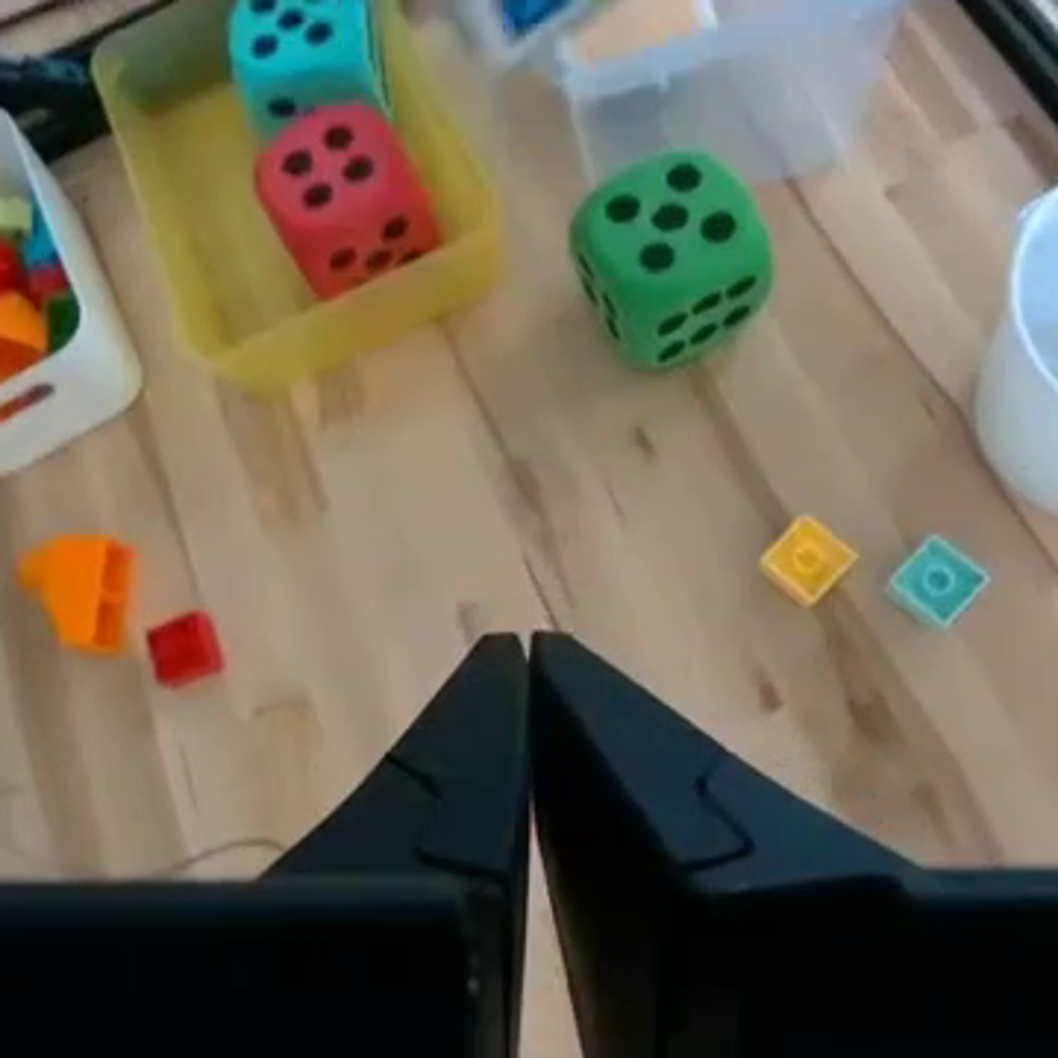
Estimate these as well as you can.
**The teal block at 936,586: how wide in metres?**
0.032 meters

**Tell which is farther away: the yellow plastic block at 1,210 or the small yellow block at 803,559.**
the yellow plastic block

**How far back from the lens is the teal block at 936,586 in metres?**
0.445 meters

